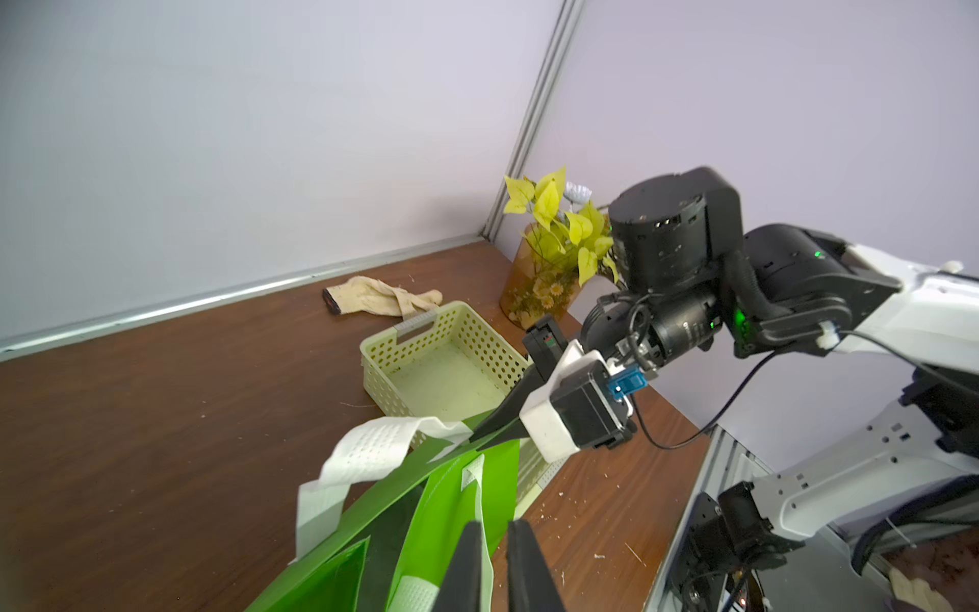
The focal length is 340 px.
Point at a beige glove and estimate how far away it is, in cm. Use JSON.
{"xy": [362, 294], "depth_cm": 62.7}
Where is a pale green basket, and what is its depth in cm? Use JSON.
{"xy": [443, 368], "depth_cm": 59.4}
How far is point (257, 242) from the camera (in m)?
0.549
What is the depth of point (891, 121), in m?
0.467
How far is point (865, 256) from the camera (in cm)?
23.6
